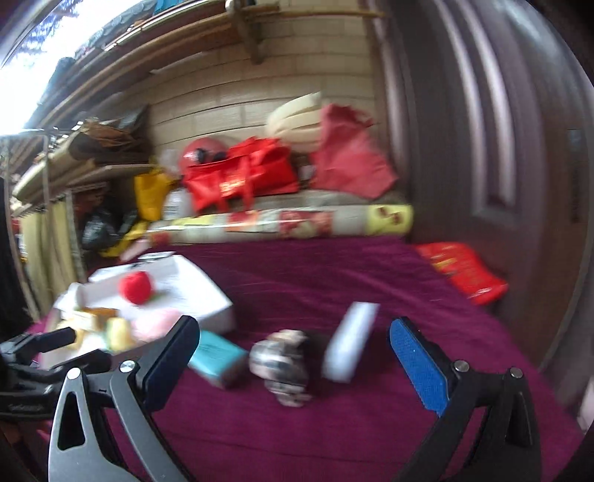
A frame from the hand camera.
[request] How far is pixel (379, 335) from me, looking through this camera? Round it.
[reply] approximately 26 centimeters
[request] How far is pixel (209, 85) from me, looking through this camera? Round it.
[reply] approximately 91 centimeters
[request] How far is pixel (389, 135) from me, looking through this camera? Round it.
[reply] approximately 78 centimeters
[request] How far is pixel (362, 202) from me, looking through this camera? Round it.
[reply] approximately 69 centimeters
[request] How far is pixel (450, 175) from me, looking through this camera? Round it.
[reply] approximately 65 centimeters
